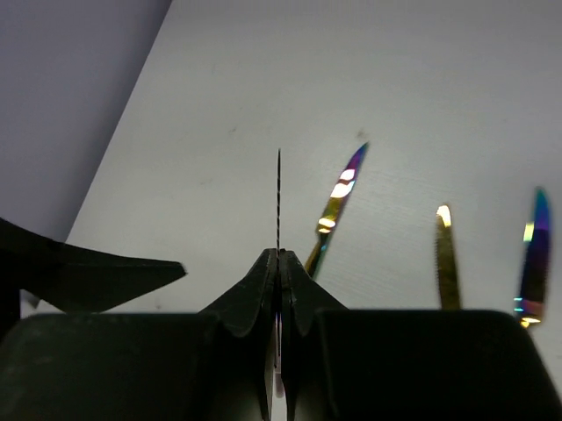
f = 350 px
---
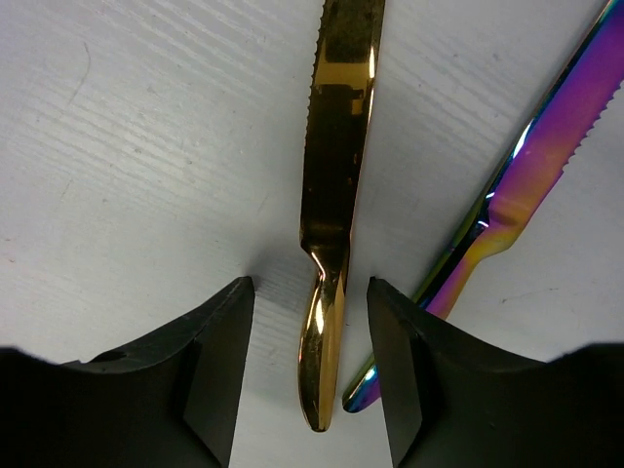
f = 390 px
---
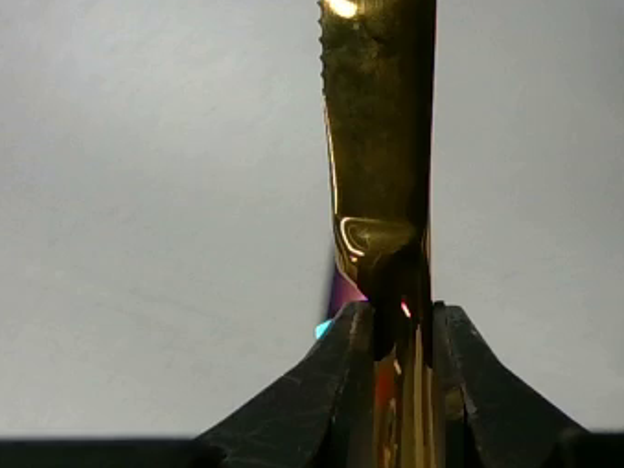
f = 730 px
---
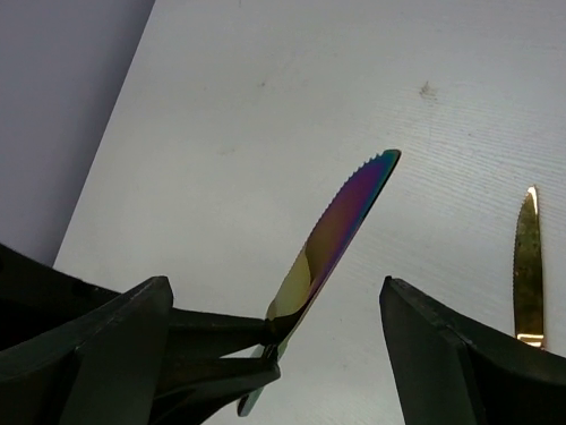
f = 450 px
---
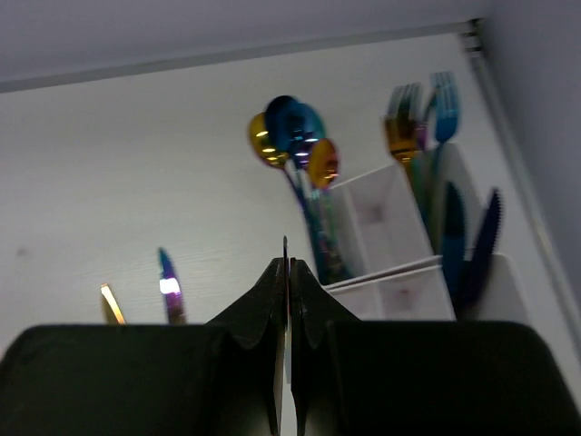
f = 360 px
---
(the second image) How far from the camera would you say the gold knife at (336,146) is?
120 millimeters
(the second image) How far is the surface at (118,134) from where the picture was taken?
123 millimeters
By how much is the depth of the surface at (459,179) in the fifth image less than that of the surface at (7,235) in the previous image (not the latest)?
352 millimeters
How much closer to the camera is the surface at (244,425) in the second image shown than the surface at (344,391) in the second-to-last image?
181 millimeters
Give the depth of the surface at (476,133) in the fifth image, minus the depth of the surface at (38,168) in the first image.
-153 millimeters
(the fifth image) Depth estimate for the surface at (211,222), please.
438 millimeters
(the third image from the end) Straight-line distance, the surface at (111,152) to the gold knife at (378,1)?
267 millimeters
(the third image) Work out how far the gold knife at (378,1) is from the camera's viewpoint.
106 millimeters
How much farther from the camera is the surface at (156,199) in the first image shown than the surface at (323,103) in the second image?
423 millimeters
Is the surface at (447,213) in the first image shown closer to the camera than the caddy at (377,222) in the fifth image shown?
yes
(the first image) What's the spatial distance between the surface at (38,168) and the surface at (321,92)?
519 millimeters
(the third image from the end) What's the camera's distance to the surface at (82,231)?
352 millimeters
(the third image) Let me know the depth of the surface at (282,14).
350 millimeters
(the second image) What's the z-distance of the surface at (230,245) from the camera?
141 millimeters
